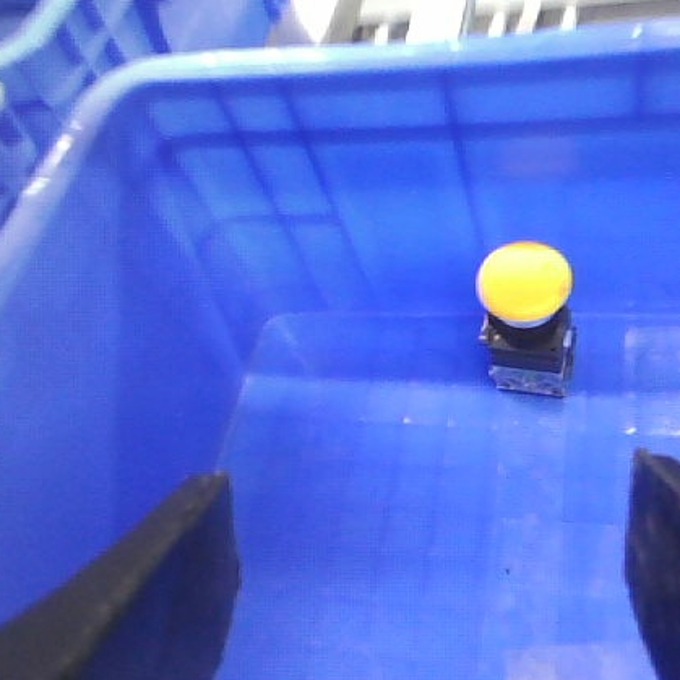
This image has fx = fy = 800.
Prompt: Teleop check — nudging the hand 40 cm forward, would it still be short of the yellow button at (525, 281)? True or false?
Response: False.

Prompt: How far does the hand need to go straight ahead to be even with the blue crate at (226, 281)?
Response: 27.9 cm more.

Prompt: how far left or right do the fingers have to go to be in line with the blue crate at (226, 281)
Response: For the blue crate at (226, 281): 9.9 cm to the left.

